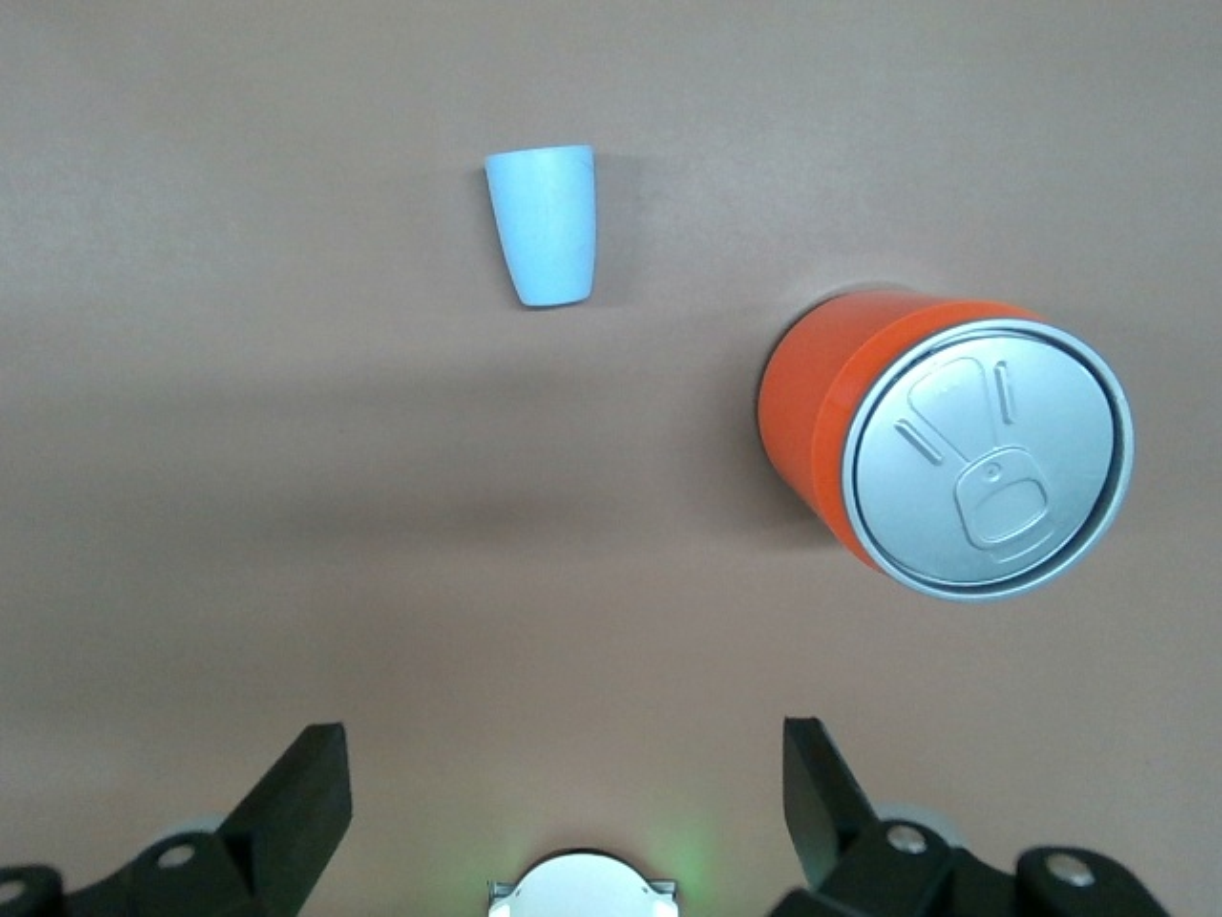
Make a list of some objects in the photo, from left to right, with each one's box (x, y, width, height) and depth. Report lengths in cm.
light blue cup: [485, 145, 111, 163]; 51.1 cm
orange can: [758, 288, 376, 312]; 40.9 cm

